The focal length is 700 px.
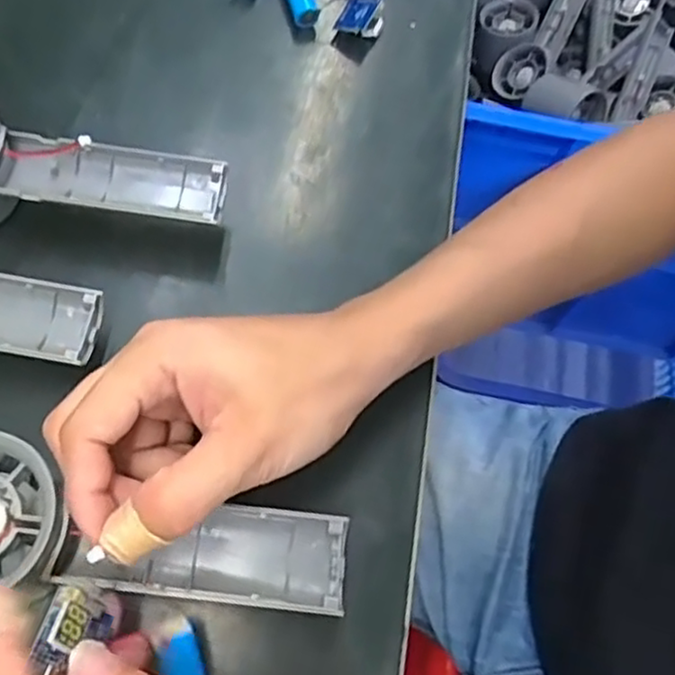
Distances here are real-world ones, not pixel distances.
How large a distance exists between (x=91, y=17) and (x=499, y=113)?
11.45 inches

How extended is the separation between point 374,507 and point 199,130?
217 millimetres

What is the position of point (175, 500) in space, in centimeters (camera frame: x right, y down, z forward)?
(-5.1, 5.0, 21.8)

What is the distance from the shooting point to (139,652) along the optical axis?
0.242 meters

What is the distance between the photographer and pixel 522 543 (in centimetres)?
48.9

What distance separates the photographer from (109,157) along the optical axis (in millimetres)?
319

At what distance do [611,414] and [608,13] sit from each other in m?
0.425

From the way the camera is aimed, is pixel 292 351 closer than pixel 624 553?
Yes

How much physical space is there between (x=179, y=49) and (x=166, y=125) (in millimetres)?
52

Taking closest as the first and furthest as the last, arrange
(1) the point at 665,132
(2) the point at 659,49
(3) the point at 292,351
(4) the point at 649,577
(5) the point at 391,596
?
(3) the point at 292,351
(5) the point at 391,596
(1) the point at 665,132
(4) the point at 649,577
(2) the point at 659,49

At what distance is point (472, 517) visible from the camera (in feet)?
1.536

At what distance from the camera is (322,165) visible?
1.197ft

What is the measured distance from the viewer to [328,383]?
0.828ft

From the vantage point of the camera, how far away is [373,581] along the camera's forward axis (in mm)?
309

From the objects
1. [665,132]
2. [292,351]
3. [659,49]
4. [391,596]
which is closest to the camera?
[292,351]

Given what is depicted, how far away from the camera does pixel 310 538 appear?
0.273 meters

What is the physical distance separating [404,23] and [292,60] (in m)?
0.068

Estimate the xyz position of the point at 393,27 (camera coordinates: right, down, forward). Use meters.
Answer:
(0.031, -0.180, 0.399)

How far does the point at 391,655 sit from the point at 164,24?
0.344 metres

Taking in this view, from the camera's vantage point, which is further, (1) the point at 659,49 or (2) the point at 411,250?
(1) the point at 659,49

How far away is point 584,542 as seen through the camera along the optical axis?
434 mm

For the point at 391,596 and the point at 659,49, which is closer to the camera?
the point at 391,596

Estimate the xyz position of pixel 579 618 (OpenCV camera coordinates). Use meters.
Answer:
(0.132, 0.155, 0.413)
